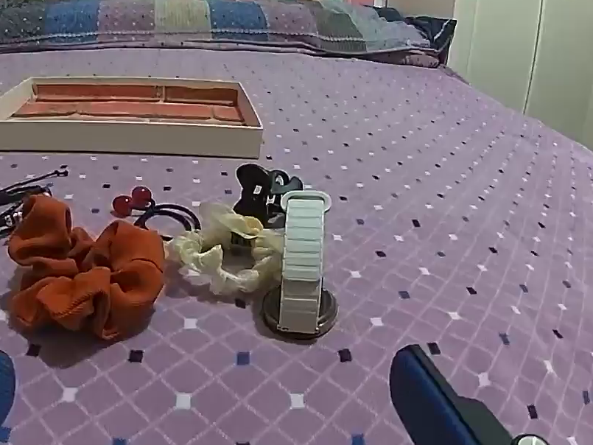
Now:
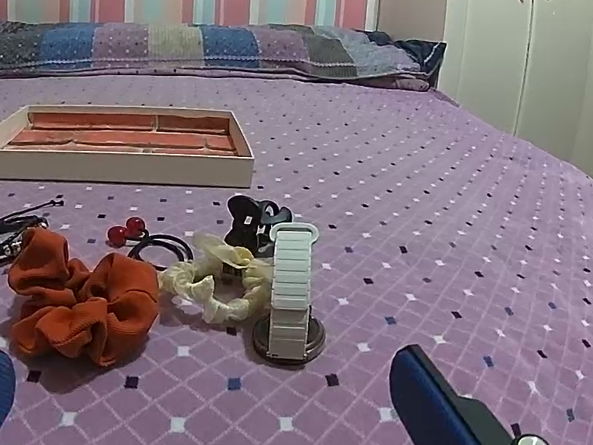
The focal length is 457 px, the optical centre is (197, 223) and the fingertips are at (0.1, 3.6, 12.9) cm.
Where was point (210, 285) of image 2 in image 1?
[218, 255]
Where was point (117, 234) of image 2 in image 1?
[122, 204]
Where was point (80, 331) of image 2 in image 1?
[82, 302]
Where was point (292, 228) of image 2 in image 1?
[303, 196]
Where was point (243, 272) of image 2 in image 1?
[252, 243]
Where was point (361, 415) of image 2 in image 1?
[374, 392]
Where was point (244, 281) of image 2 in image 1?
[253, 251]
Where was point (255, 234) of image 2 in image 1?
[264, 204]
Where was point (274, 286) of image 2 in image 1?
[285, 256]
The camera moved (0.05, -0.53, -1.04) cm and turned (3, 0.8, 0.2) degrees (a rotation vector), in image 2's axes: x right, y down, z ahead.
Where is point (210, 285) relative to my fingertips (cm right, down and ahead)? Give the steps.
In image 1: (218, 255)
Lens distortion: small
With the camera's turn undone = (218, 255) rotated by (-3, -0.8, -0.2) degrees = (212, 279)
Parallax in y = 279 - 285 = -6 px, too small to triangulate
Depth by eye: about 26.7 cm
Right of the camera = (x - centre x) * depth / focal length = (210 - 197) * 26.7 / 457 = 0.8 cm
Down from the camera = (y - centre y) * depth / focal length = (285 - 223) * 26.7 / 457 = 3.6 cm
From the fingertips = (right, down, depth) - fingertips = (0.8, 3.6, 26.7) - (0.1, 3.6, 12.9) = (0.7, 0.0, 13.8) cm
Between the fingers? no
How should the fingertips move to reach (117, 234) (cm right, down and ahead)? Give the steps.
In image 1: (122, 204)
Lens distortion: small
With the camera's turn undone = (122, 204) rotated by (-3, -0.8, -0.2) degrees = (115, 228)
Parallax in y = 228 - 234 = -6 px, too small to triangulate
Depth by eye: about 35.6 cm
Right of the camera = (x - centre x) * depth / focal length = (117 - 197) * 35.6 / 457 = -6.2 cm
Down from the camera = (y - centre y) * depth / focal length = (234 - 223) * 35.6 / 457 = 0.9 cm
From the fingertips = (right, down, depth) - fingertips = (-6.2, 0.9, 35.6) - (0.1, 3.6, 12.9) = (-6.3, -2.7, 22.7) cm
Between the fingers? no
